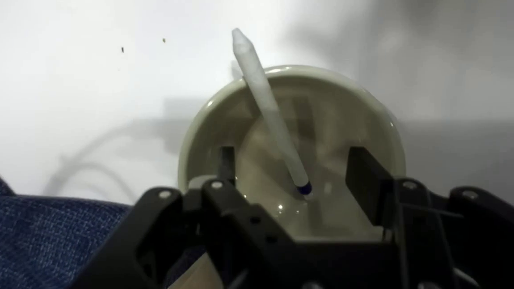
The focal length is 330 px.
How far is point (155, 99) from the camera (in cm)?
24.2
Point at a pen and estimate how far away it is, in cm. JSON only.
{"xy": [271, 108], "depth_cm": 18.8}
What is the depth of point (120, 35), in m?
0.23
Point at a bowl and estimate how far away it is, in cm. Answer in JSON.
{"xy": [334, 109], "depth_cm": 21.9}
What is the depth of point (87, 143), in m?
0.25
